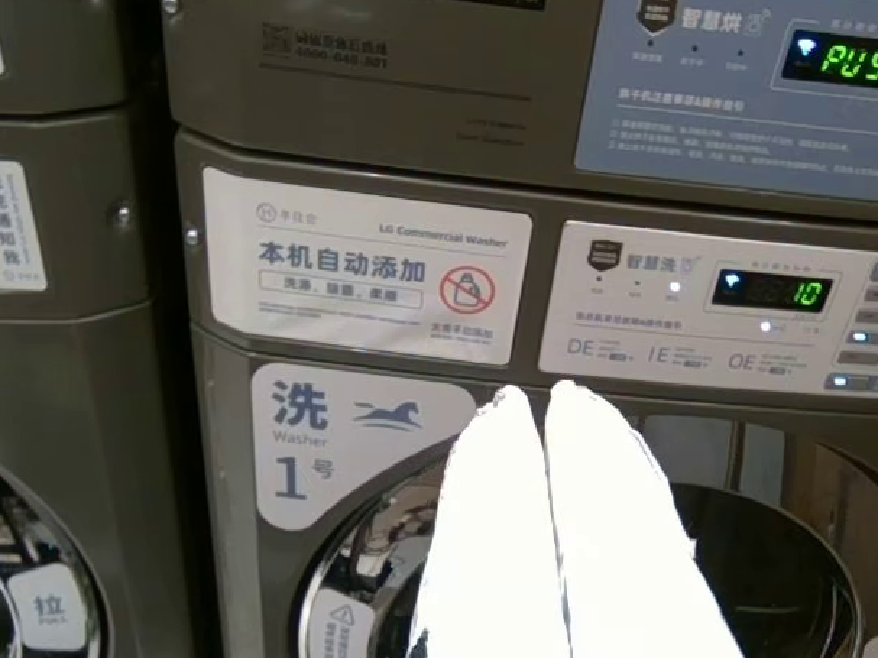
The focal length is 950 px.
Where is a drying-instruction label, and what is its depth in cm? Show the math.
Position in the image: (353, 271)
Edges: (209, 248), (519, 294)
Apparent span = sqrt((519 - 209)^2 + (294 - 248)^2) = 313 px
Actual span: about 18.8 cm
Depth = focal length * actual span / apparent span = 950 * 18.8 / 313 = 57.1 cm
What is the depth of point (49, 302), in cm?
60.0
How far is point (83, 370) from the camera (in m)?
0.638
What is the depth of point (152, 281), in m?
0.627
